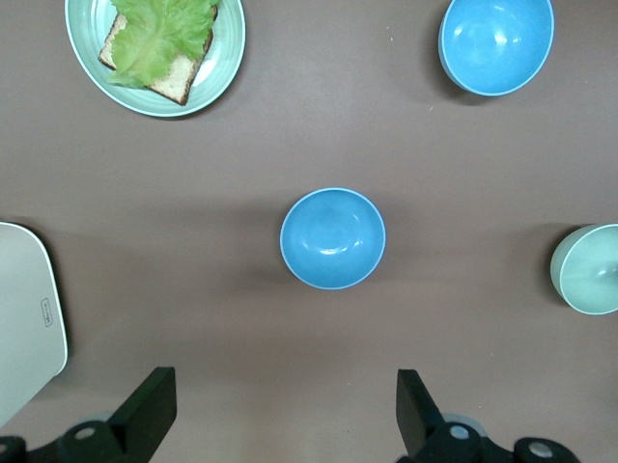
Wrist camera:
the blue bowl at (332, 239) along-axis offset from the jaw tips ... 361 millimeters
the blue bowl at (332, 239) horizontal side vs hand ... right
